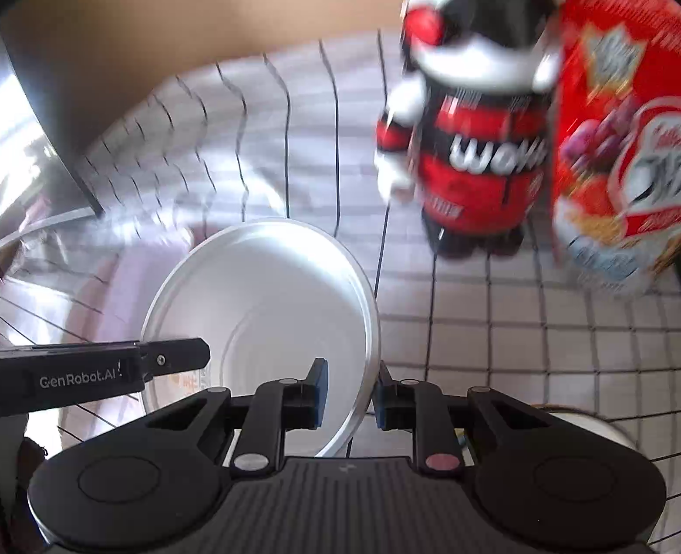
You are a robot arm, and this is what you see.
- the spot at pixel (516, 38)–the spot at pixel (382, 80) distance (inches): 7
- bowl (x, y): (264, 310)
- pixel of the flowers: no flowers in view
